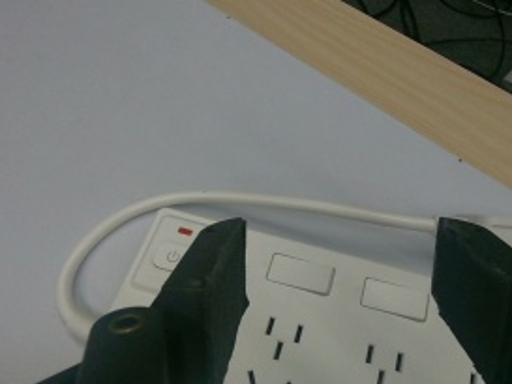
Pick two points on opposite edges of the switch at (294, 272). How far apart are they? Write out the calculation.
Physical size ≈ 2.9 cm
Endpoints: (271, 266), (331, 282)
Apparent size = √((331 − 271)² + (282 − 266)²) = 62 px
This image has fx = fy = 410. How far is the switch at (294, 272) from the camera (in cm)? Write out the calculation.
Distance = focal length × physical size ÷ apparent size = 410 × 2.9 ÷ 62 = 19.2 cm
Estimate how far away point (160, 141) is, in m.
0.253
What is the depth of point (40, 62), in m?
0.280
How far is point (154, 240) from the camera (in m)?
0.192
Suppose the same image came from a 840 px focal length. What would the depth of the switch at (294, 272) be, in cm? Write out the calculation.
Distance = focal length × physical size ÷ apparent size = 840 × 2.9 ÷ 62 = 39.3 cm
